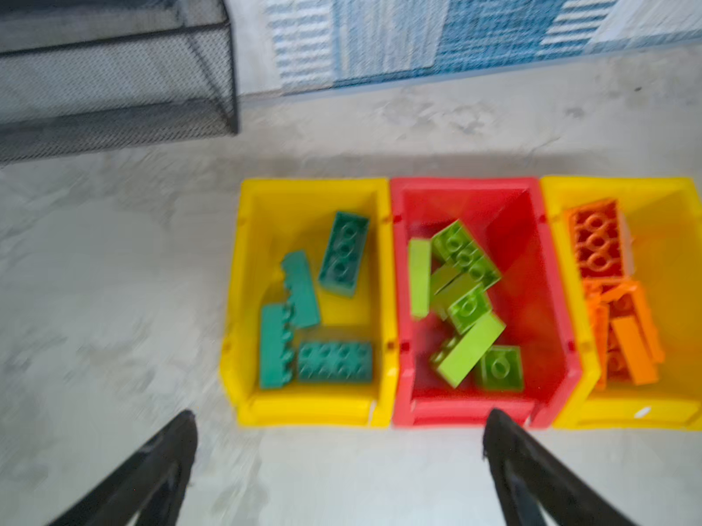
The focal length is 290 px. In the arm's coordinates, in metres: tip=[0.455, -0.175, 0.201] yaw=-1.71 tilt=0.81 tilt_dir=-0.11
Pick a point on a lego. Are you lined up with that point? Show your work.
Lego: pixel (349, 232)
Where the gripper would land if it went straight down: (341, 389)
Offset right in the picture ≈ 0.007 m
Offset up in the picture ≈ 0.121 m
Picture right, in the arm's axes = (cos(yaw), sin(yaw)) = (cos(-1.71), sin(-1.71)) = (-0.139, -0.990)
Picture up, in the arm's axes = (-sin(yaw), cos(yaw)) = (0.990, -0.139)
Move = offset right × picture right + offset up × picture up = 0.007 × (-0.139, -0.990) + 0.121 × (0.990, -0.139) = (0.119, -0.024) m
Target = tip + move = (0.455, -0.175) + (0.119, -0.024) = (0.574, -0.199) m
Distance to move = √(0.119² + (-0.024)²) = 0.121 m
Lined up (within 0.02 m)? 0.121 ≥ 0.02, so no
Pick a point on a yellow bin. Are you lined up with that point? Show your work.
Yellow bin: pixel (674, 231)
Where the gripper would land if it went straight down: (341, 389)
Offset right in the picture ≈ 0.268 m
Offset up in the picture ≈ 0.110 m
Picture right, in the arm's axes = (cos(yaw), sin(yaw)) = (cos(-1.71), sin(-1.71)) = (-0.139, -0.990)
Picture up, in the arm's axes = (-sin(yaw), cos(yaw)) = (0.990, -0.139)
Move = offset right × picture right + offset up × picture up = 0.268 × (-0.139, -0.990) + 0.110 × (0.990, -0.139) = (0.072, -0.281) m
Target = tip + move = (0.455, -0.175) + (0.072, -0.281) = (0.527, -0.456) m
Distance to move = √(0.072² + (-0.281)²) = 0.290 m
Lined up (within 0.02 m)? 0.290 ≥ 0.02, so no
